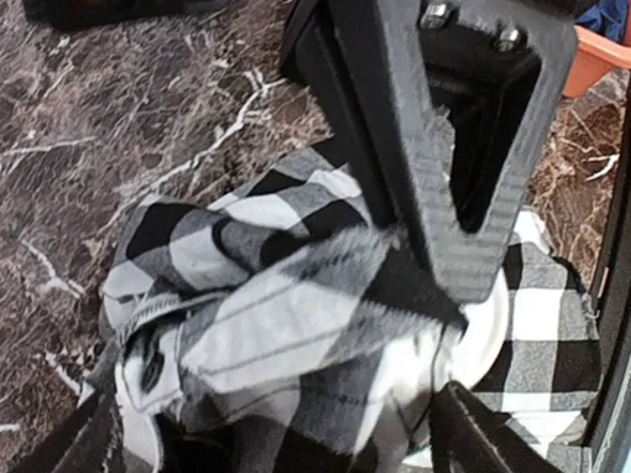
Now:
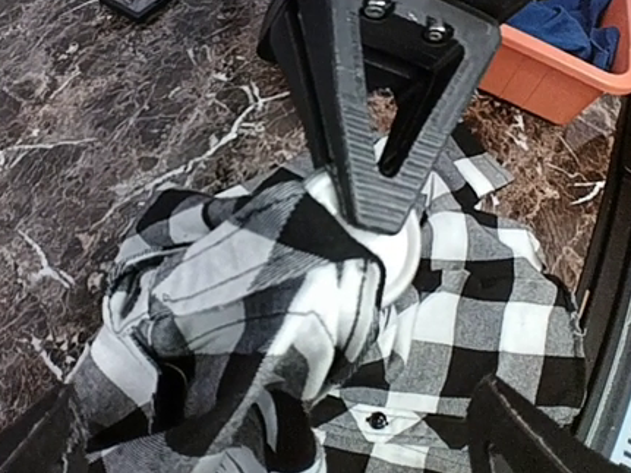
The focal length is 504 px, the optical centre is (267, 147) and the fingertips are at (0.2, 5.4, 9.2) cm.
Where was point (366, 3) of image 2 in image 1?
[423, 12]
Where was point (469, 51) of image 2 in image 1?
[546, 60]
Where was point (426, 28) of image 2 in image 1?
[496, 37]
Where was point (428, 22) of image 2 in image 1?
[498, 30]
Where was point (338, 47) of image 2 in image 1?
[397, 75]
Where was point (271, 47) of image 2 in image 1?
[298, 67]
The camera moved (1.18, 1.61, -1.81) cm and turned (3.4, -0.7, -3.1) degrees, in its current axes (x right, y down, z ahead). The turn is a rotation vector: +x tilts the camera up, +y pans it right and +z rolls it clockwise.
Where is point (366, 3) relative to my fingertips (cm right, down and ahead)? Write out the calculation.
In image 1: (423, 12)
Lens distortion: small
With the camera's turn undone = (423, 12) rotated by (-3.4, 0.7, 3.1) degrees = (434, 52)
Disparity in x = 434 - 366 = 68 px
Pixels from centre = 434 - 267 = 167 px
Depth = (focal length * move right - pixels from centre * move ahead) / disparity = (504 * 1.18 - 167 * (-1.81)) / 68 = (594.72 - (-302.27)) / 68 = 896.99 / 68 = 13.2 cm
Right of the camera: about 2.7 cm
Down from the camera: about -3.9 cm
Offset = (right, down, depth) - fingertips = (2.7, -3.9, 13.2) - (0.2, 5.4, 9.2) = (2.5, -9.3, 4.0) cm
Between the fingers? no
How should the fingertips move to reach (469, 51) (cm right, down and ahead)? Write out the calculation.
In image 1: (546, 60)
Lens distortion: too large to triangulate
Estimated depth: about 14.4 cm
Right of the camera: about 6.2 cm
Down from the camera: about -2.9 cm
Offset = (right, down, depth) - fingertips = (6.2, -2.9, 14.4) - (0.2, 5.4, 9.2) = (6.0, -8.3, 5.2) cm
Between the fingers? no
